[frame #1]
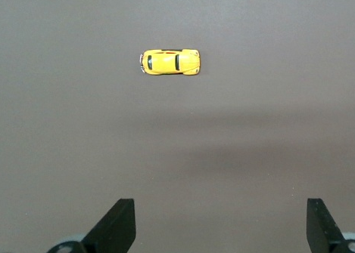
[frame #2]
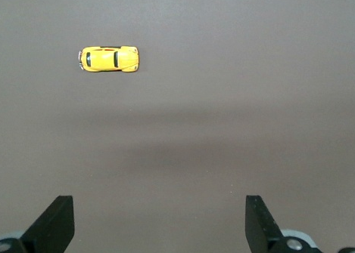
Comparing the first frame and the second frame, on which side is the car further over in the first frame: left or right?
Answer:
right
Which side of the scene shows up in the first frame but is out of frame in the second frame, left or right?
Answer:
left
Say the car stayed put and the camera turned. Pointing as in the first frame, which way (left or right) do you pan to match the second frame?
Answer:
right
